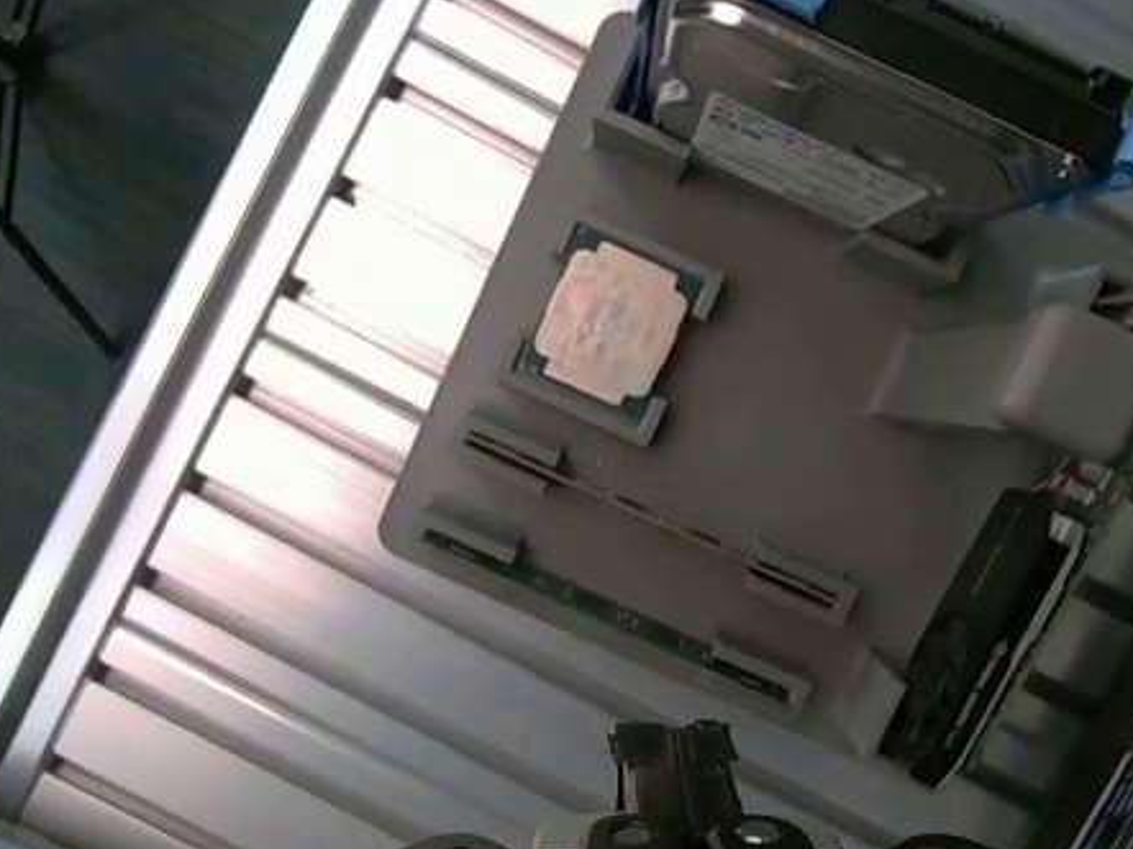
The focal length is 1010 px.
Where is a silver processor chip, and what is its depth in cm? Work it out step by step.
Location: (613, 316)
Edges: (580, 392), (639, 258)
Apparent size = sqrt((639 - 580)^2 + (392 - 258)^2) = 146 px
Actual size ≈ 4.9 cm
Distance = focal length * actual size / apparent size = 1010 * 4.9 / 146 = 33.9 cm
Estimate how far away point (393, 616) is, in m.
0.370
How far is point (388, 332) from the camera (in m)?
0.365
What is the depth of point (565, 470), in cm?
35.7
